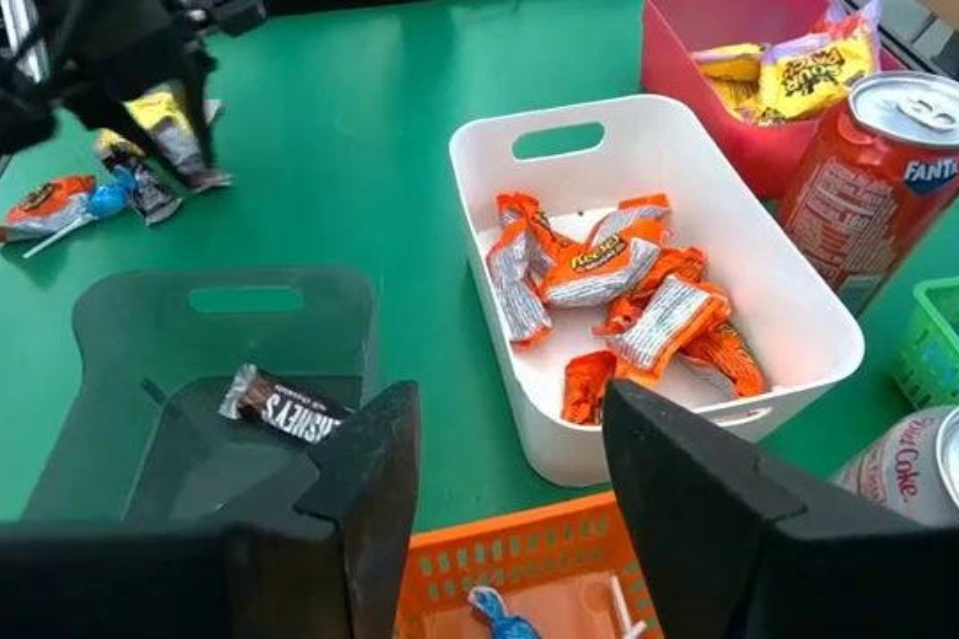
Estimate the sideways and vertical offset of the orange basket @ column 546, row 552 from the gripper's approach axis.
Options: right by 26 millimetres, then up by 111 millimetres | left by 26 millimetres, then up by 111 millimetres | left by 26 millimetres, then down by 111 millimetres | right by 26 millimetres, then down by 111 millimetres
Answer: right by 26 millimetres, then down by 111 millimetres
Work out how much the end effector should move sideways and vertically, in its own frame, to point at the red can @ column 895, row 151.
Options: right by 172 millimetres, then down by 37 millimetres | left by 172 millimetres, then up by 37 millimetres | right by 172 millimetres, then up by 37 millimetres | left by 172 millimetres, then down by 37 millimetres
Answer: right by 172 millimetres, then up by 37 millimetres
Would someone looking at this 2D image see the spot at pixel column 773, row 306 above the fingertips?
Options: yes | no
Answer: yes
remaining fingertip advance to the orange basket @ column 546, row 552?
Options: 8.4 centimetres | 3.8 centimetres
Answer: 8.4 centimetres
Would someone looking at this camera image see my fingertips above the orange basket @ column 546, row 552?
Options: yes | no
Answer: yes
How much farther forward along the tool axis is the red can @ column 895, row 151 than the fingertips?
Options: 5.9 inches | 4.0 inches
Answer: 5.9 inches
